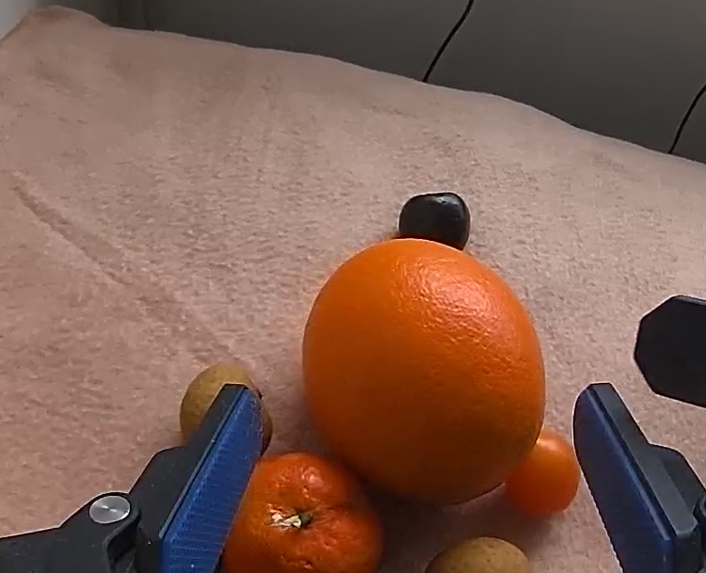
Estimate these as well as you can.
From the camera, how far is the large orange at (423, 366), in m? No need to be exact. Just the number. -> 0.13
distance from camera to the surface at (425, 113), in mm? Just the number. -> 280
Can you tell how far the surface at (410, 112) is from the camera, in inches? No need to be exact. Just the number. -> 11
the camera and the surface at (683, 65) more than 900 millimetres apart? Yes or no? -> no
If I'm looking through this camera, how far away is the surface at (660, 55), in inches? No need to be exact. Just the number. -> 16
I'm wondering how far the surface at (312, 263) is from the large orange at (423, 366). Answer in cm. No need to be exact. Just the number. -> 9
